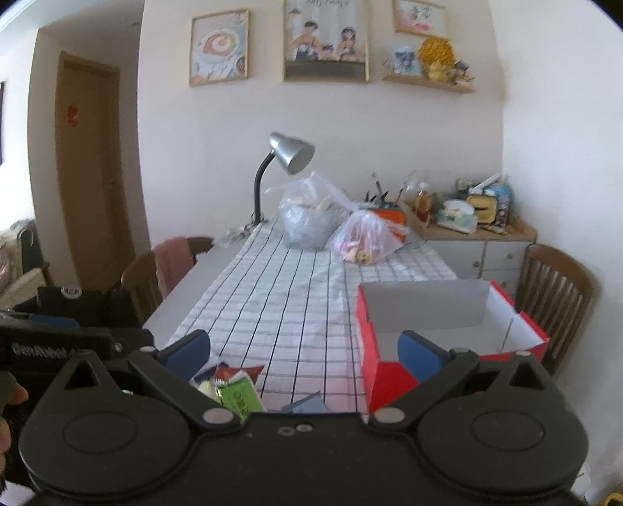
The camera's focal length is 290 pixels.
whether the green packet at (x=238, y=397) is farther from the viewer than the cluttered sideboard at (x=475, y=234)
no
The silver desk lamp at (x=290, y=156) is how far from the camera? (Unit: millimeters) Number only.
950
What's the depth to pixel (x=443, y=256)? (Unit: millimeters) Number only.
1049
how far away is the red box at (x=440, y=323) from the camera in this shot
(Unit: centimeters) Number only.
53
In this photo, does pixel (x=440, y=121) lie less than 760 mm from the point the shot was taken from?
no
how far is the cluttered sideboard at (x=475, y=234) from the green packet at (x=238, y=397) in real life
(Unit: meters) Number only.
1.12
